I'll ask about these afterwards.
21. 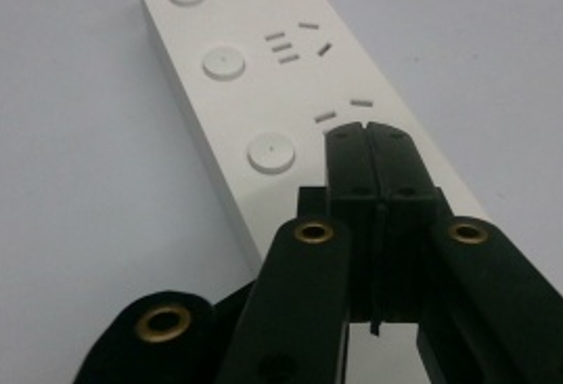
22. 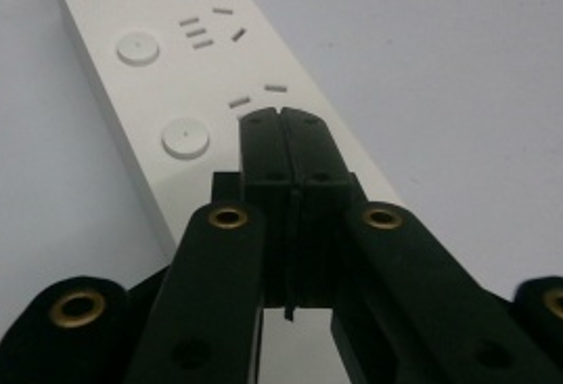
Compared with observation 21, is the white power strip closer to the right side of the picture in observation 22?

No.

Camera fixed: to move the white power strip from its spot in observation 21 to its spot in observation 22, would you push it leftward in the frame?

Yes.

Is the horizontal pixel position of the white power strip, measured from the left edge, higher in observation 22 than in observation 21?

No.

